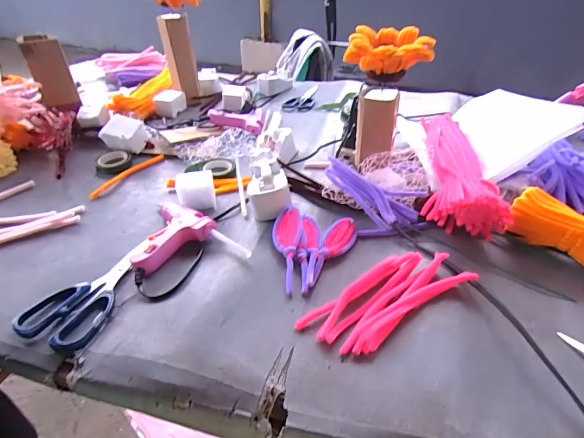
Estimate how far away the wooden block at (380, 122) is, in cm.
55.0
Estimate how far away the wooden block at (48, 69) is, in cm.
66.3
